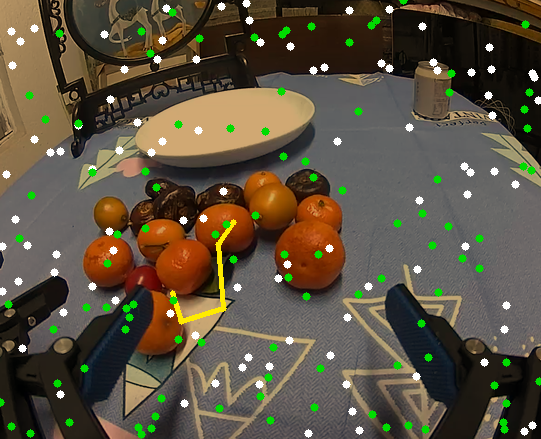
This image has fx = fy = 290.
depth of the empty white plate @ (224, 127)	41 centimetres.
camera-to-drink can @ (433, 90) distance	36 centimetres.
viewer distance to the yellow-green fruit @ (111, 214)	24 centimetres.
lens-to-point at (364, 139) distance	35 centimetres.
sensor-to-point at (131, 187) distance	32 centimetres.
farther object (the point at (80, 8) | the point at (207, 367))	The point at (80, 8).
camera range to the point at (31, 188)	36 centimetres.
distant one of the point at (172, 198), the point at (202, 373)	The point at (172, 198).
